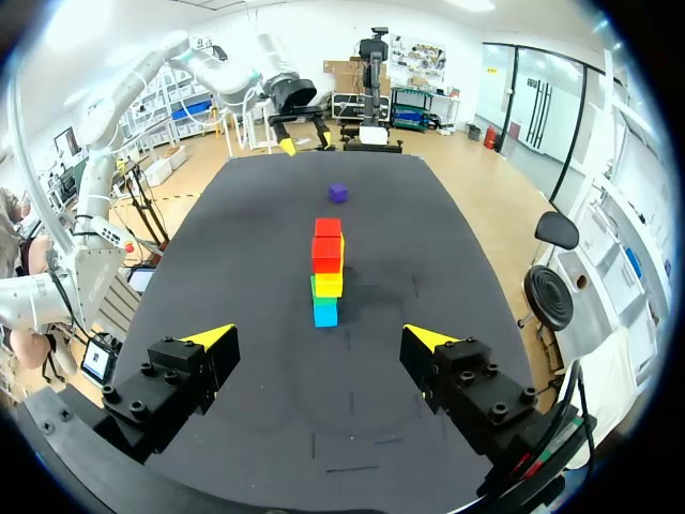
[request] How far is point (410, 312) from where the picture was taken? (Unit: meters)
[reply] That's 0.311 meters.
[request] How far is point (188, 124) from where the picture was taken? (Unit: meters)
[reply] That's 3.393 meters.
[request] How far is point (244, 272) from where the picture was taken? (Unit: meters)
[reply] That's 0.366 meters.
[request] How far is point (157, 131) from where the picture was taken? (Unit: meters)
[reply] That's 3.273 meters.
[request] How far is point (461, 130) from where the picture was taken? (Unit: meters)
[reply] That's 3.812 meters.
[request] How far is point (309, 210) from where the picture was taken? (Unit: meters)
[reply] That's 0.482 meters.
